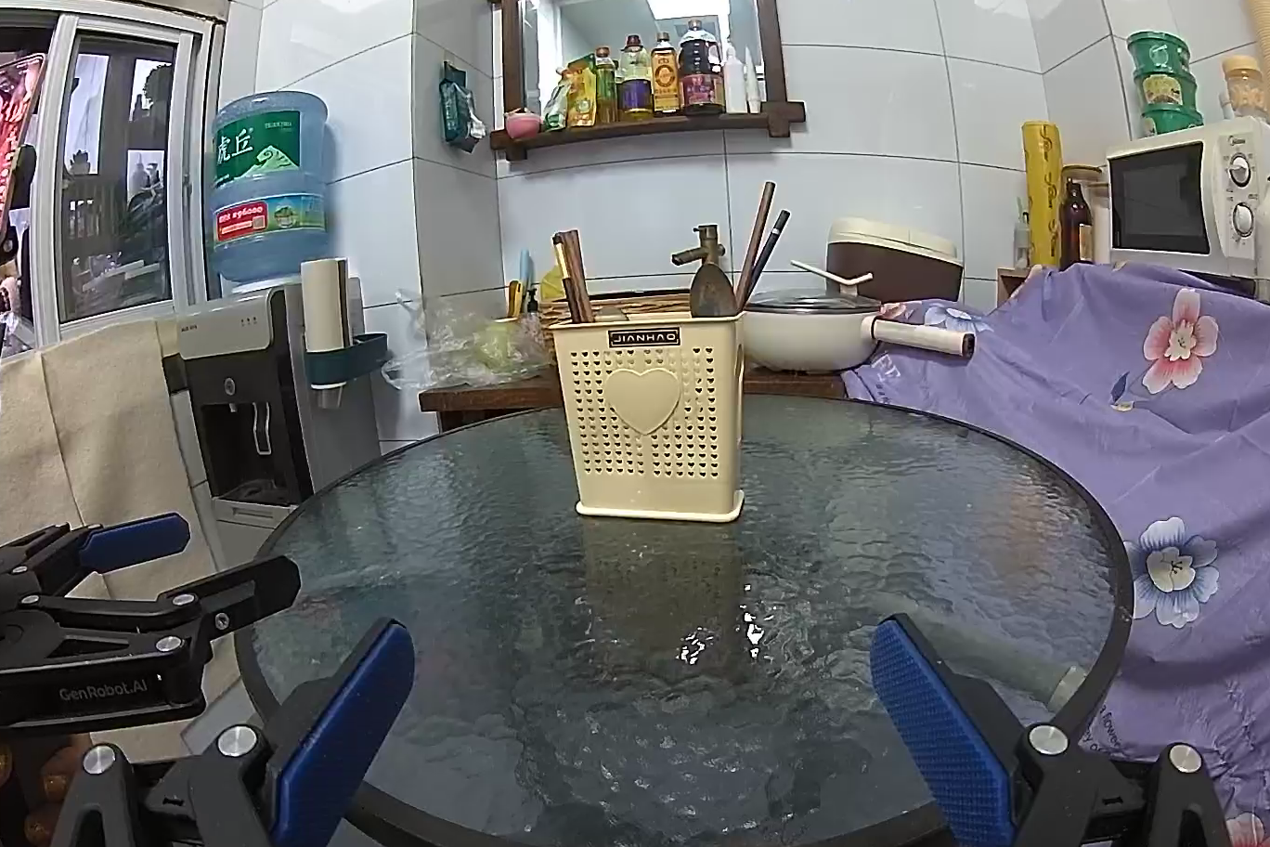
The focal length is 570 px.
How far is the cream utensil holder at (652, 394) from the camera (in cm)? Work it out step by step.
Actual span ≈ 15.8 cm
Edge pixels: (647, 317), (647, 517)
Span in pixels = 517 - 317 = 200 px
Distance = focal length * actual span / span in pixels = 570 * 15.8 / 200 = 45.0 cm
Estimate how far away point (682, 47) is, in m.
1.086
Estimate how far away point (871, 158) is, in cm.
117.5
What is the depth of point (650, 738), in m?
0.231
